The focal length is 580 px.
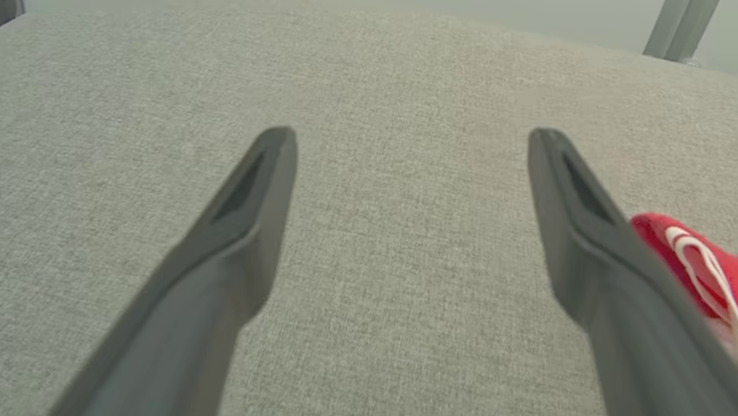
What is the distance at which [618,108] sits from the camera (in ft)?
1.176

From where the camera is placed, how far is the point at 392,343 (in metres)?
0.225

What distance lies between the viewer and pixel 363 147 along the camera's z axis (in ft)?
0.985

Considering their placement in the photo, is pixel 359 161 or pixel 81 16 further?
pixel 81 16

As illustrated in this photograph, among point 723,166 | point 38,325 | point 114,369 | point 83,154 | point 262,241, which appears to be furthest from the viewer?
point 723,166

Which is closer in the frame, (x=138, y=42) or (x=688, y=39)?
(x=138, y=42)

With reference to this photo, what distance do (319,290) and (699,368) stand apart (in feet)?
0.592

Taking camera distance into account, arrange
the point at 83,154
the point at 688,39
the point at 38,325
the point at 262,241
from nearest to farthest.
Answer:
1. the point at 262,241
2. the point at 38,325
3. the point at 83,154
4. the point at 688,39

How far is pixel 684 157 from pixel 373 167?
7.21 inches

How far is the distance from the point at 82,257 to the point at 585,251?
21.1 cm

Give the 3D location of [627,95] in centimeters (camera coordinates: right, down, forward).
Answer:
(17.3, -7.4, 37.3)

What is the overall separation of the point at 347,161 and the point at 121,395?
22.8 centimetres

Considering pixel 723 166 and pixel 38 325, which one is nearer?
pixel 38 325

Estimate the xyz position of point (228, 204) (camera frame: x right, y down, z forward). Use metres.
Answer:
(-0.022, -0.001, 0.092)

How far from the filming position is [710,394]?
0.210 ft

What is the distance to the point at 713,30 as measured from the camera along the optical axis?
69.3 centimetres

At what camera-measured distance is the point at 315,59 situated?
14.23 inches

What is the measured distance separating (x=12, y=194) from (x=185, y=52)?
138 millimetres

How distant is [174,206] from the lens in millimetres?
259

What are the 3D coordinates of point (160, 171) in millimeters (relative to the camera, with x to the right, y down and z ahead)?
(-96, -17, 273)

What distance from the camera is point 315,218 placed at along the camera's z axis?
0.262 metres

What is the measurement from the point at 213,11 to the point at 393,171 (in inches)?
7.93

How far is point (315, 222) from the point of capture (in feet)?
0.856
